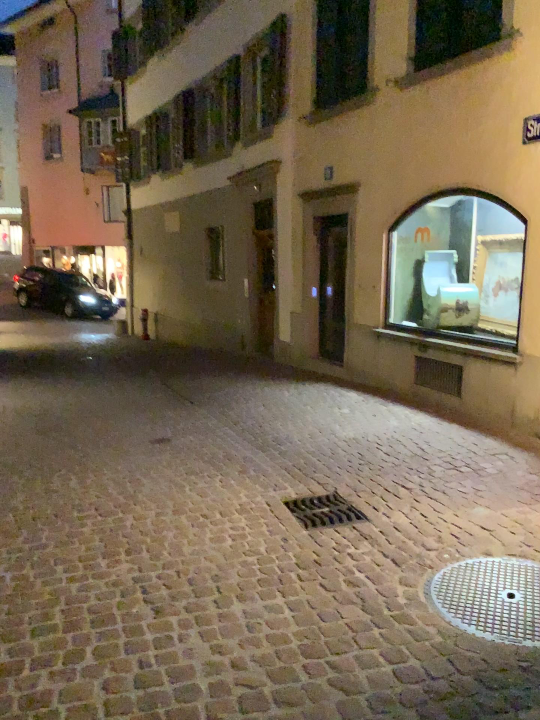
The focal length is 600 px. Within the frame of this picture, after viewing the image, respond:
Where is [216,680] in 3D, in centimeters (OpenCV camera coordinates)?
(-18, 111, 202)

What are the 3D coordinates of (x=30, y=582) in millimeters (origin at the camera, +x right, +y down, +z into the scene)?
(-1052, 1017, 2633)

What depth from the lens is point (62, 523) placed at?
3299 mm

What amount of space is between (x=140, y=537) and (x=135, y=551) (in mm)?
171

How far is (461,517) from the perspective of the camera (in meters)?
3.36

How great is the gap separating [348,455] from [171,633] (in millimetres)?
2478

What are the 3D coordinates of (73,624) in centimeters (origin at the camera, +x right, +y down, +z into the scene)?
(-76, 106, 231)

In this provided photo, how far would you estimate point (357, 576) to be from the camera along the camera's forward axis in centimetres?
273

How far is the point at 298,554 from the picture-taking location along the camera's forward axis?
2961 millimetres

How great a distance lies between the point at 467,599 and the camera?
2525 millimetres

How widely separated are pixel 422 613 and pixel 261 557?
2.72 ft

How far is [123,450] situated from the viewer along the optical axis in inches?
184

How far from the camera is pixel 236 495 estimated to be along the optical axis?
3807 mm

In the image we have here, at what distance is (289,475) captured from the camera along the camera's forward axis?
4168mm

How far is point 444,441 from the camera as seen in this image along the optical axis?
187 inches

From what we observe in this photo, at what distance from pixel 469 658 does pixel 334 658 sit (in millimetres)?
484
